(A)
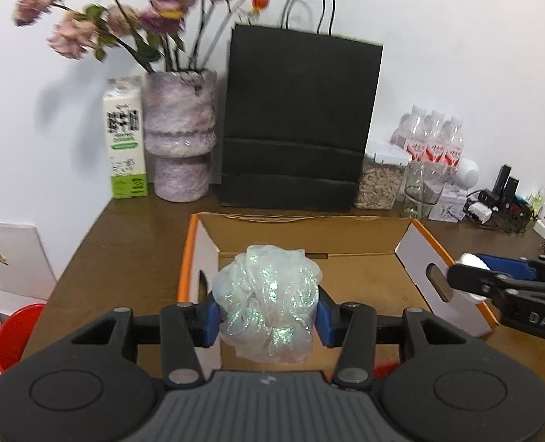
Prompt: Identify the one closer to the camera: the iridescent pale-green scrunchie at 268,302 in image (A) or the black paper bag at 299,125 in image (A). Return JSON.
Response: {"value": "iridescent pale-green scrunchie"}

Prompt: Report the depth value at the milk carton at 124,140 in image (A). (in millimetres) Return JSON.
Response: {"value_mm": 464}

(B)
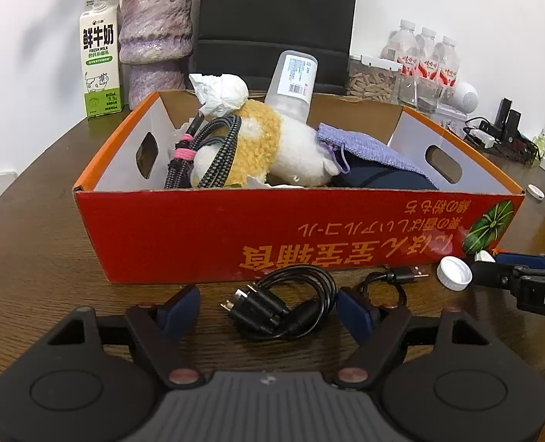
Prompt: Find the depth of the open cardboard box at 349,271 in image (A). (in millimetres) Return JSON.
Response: {"value_mm": 405}

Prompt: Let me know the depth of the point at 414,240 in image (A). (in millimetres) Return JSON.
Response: {"value_mm": 407}

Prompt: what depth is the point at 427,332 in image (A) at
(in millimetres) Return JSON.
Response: {"value_mm": 83}

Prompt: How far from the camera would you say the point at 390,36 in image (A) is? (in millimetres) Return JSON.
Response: {"value_mm": 483}

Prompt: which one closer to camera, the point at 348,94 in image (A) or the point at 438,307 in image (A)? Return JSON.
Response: {"value": "point at 438,307 in image (A)"}

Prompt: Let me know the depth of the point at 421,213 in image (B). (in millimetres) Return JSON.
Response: {"value_mm": 161}

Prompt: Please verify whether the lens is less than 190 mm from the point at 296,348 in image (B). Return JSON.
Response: {"value": true}

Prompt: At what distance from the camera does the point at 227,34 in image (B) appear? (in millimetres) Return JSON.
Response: {"value_mm": 392}

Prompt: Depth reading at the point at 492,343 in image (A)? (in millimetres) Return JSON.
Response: {"value_mm": 290}

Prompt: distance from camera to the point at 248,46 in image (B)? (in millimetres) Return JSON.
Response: {"value_mm": 408}

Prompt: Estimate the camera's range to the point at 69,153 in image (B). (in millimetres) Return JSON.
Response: {"value_mm": 318}

